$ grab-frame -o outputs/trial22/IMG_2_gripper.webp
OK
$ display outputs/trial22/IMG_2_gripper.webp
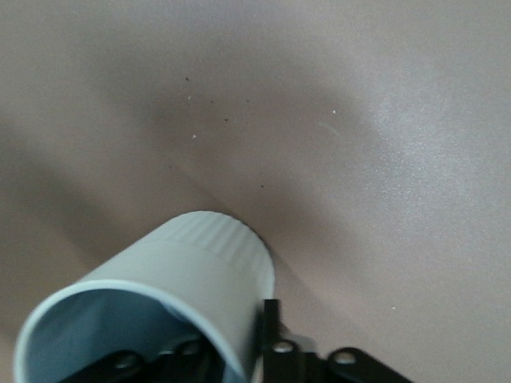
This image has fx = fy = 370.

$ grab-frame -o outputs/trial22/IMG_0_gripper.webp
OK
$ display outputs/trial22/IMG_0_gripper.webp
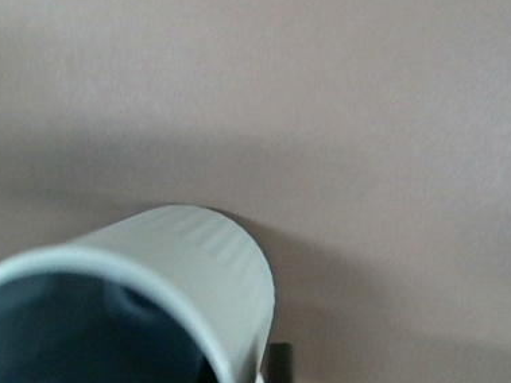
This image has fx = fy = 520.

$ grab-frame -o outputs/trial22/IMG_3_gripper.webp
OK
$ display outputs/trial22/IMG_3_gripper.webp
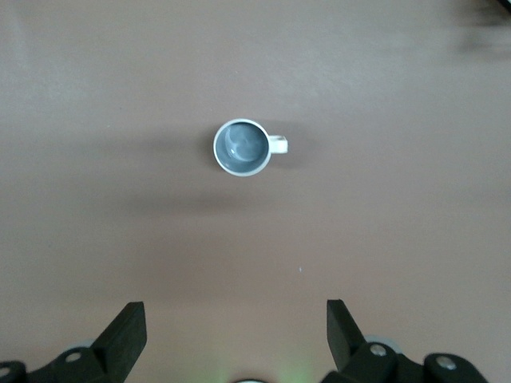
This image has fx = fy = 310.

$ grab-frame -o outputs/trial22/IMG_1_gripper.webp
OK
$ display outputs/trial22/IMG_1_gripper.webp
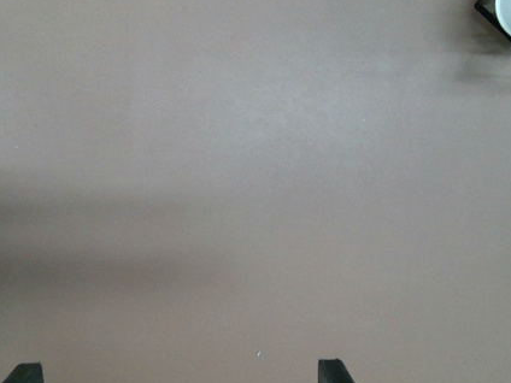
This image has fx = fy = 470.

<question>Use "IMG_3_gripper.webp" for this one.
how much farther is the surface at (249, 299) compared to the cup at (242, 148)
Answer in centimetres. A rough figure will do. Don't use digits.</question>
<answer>Nine centimetres.</answer>
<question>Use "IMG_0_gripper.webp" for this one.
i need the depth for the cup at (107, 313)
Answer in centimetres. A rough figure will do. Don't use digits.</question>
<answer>Twenty-one centimetres.</answer>
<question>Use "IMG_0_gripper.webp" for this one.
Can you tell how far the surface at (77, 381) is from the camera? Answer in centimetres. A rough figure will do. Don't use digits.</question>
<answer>Eighteen centimetres.</answer>
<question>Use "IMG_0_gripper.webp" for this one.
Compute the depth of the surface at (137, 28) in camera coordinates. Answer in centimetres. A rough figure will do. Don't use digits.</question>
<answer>Twenty-two centimetres.</answer>
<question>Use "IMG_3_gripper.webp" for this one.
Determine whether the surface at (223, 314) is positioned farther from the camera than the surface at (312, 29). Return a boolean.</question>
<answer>True</answer>
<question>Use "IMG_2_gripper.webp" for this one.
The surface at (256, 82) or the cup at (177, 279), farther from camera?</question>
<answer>The surface at (256, 82).</answer>
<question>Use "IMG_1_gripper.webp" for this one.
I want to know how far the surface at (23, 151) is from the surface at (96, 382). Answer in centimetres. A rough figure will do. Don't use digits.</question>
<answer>Thirty-four centimetres.</answer>
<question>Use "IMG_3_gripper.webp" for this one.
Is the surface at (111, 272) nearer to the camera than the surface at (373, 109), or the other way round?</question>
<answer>The surface at (373, 109).</answer>
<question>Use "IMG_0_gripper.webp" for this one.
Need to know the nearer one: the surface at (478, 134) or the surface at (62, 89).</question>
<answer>The surface at (478, 134).</answer>
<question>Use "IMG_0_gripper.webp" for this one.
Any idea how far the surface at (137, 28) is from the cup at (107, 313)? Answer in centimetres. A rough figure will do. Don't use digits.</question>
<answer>Twelve centimetres.</answer>
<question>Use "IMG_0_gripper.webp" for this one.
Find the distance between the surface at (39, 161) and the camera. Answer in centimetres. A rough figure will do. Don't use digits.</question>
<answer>Twenty-three centimetres.</answer>
